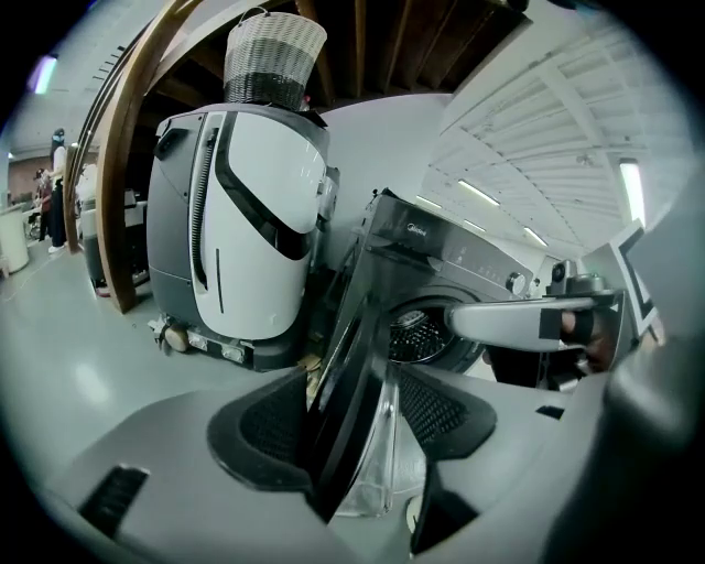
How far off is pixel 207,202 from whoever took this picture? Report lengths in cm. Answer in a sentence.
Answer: The estimated depth of pixel 207,202 from the camera is 37.2 cm.
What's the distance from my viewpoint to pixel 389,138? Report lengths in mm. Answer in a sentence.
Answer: Looking through the camera, pixel 389,138 is about 1358 mm away.
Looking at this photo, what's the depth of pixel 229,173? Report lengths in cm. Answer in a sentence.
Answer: From the viewpoint of this photo, pixel 229,173 is 35.9 cm away.
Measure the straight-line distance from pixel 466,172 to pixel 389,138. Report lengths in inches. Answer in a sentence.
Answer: The estimated distance from pixel 389,138 to pixel 466,172 is 106.6 in.
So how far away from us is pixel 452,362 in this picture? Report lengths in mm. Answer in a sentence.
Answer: The distance from the camera to pixel 452,362 is 557 mm.
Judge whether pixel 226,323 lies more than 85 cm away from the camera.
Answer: no
